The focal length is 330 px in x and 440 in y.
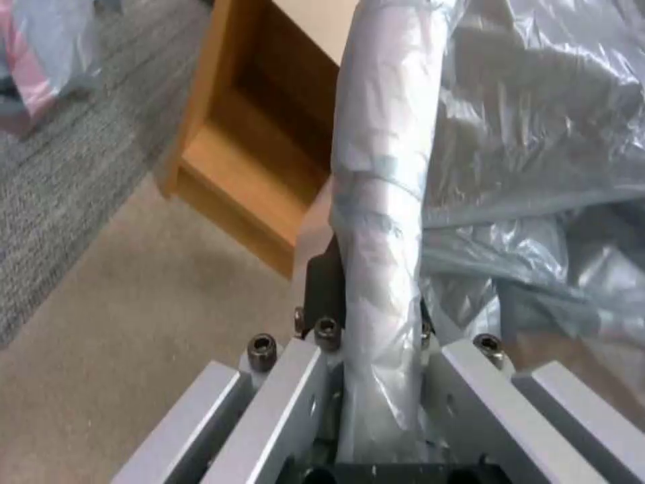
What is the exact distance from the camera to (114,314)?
37.8 centimetres

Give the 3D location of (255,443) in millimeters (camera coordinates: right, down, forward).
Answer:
(-14, 30, 66)

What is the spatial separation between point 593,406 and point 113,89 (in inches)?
24.66

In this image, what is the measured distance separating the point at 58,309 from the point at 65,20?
259mm

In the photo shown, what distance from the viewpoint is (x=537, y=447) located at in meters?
0.062

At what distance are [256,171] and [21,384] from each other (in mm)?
336

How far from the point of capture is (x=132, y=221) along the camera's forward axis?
438 mm

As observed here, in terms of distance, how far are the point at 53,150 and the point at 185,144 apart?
0.164 m

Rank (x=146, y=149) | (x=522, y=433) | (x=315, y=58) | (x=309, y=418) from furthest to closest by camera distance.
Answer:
(x=315, y=58)
(x=146, y=149)
(x=309, y=418)
(x=522, y=433)

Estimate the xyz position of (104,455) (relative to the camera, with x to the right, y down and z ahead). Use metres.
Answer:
(-0.214, 0.156, 0.318)

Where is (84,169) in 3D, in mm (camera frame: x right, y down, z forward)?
(-315, -73, 432)

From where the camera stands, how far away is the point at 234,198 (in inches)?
18.47

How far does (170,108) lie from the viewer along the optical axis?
0.568 m

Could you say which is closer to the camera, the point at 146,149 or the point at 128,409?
the point at 128,409

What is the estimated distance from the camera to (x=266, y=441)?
66 mm

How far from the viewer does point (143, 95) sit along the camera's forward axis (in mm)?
546

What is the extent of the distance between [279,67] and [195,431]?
67.3 centimetres

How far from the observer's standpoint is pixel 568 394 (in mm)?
74

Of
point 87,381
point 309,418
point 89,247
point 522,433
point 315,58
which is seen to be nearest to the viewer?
point 522,433

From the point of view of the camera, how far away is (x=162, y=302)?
415mm

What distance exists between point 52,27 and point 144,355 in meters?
0.307

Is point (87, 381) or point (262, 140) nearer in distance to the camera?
point (87, 381)

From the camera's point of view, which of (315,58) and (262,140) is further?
(315,58)
